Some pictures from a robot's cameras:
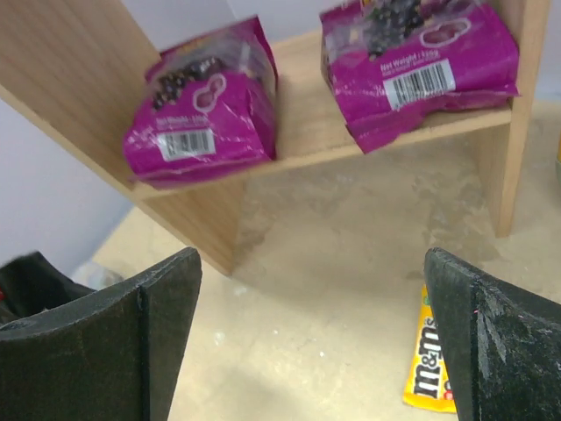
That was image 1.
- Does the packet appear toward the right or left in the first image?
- right
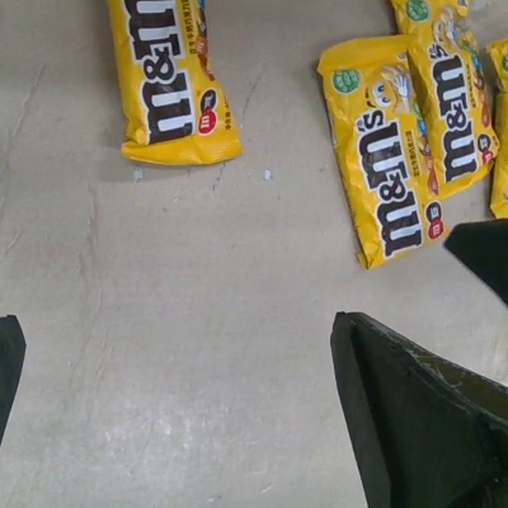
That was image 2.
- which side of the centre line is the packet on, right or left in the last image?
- right
